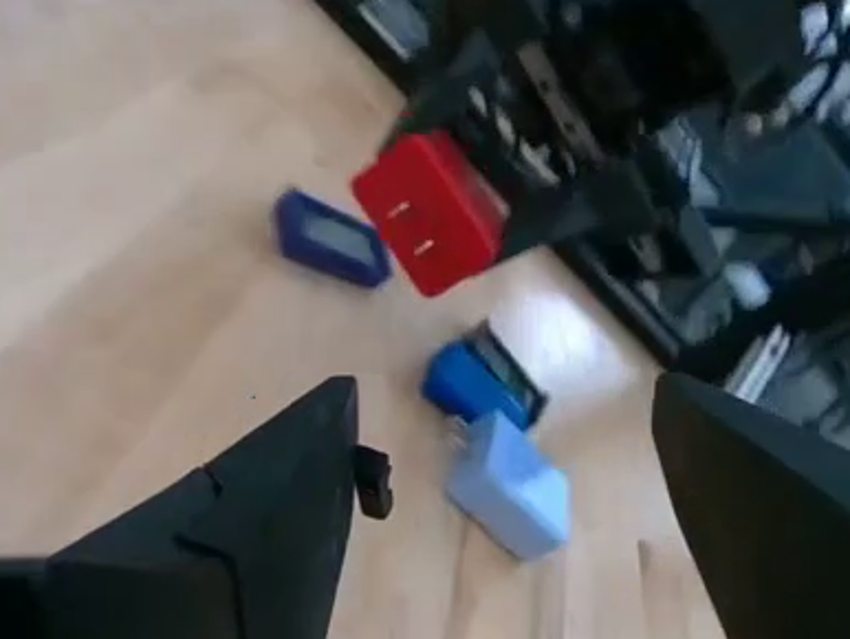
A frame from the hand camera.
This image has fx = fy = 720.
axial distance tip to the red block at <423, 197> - 4.5in
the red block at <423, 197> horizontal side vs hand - left
